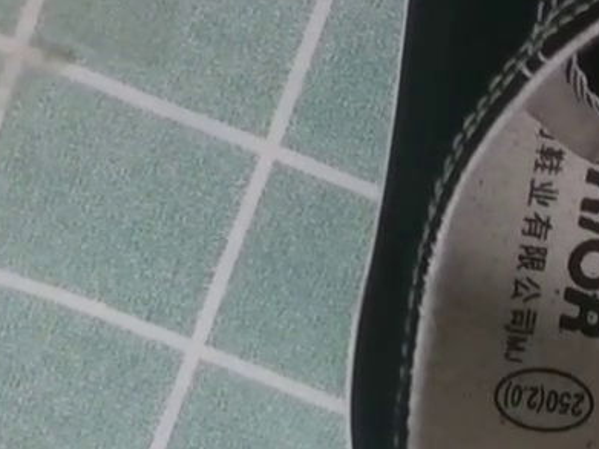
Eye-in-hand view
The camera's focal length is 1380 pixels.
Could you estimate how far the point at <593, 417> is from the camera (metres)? Roughly 0.237 m
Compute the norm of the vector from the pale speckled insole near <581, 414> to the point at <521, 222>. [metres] Roughly 0.035 m
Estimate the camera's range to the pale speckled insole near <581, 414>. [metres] Roughly 0.237 m
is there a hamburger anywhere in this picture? no, there's no hamburger here
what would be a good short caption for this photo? dark shoe on a green and white grid surface
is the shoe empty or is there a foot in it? the part of the shoe in view looks empty, with the printed insole showing.
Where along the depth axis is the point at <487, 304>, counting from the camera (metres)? Roughly 0.236 m
